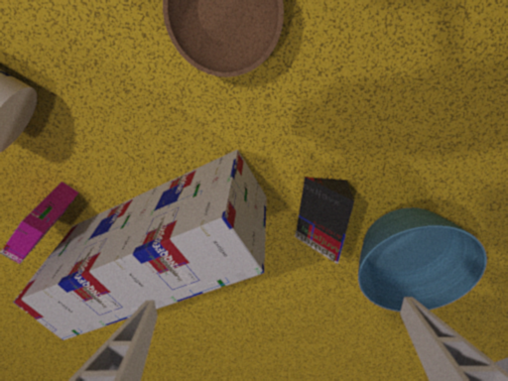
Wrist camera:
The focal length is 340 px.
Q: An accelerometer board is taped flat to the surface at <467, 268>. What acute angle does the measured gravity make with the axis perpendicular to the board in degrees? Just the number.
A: 73
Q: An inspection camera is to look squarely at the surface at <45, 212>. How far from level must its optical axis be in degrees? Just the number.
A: 0
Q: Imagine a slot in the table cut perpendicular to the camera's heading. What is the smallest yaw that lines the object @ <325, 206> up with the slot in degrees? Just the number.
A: 87
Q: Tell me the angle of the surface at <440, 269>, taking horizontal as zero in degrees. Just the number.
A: 70
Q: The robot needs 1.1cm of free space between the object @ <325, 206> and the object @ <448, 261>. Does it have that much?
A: Yes.
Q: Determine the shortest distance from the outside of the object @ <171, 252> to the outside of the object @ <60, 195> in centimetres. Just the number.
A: 1.6
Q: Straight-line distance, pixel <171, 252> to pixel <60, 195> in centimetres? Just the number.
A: 15.7
